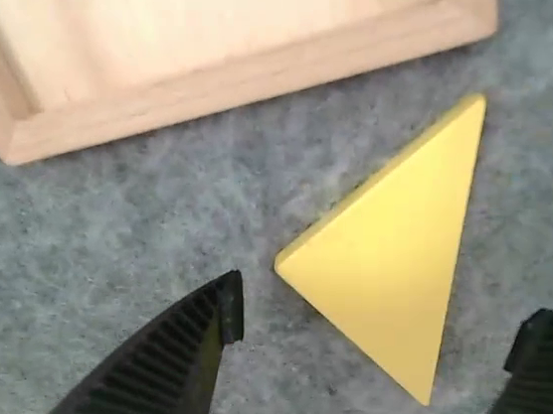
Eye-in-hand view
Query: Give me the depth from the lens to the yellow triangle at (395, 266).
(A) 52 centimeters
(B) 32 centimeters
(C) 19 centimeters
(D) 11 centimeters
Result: (D)
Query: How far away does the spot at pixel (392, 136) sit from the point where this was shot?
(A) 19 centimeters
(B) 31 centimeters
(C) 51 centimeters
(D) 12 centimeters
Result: (D)
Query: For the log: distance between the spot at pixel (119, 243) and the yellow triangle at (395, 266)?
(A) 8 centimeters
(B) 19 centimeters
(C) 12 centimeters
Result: (A)
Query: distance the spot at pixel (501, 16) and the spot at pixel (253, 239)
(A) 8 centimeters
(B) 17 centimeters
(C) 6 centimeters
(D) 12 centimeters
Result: (A)
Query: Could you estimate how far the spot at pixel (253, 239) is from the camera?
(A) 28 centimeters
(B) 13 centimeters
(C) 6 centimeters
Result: (B)
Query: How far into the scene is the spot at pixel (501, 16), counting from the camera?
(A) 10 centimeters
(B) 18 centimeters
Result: (A)
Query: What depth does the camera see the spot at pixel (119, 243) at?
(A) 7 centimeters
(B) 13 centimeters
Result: (B)
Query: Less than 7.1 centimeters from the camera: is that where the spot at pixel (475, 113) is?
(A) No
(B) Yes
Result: (A)
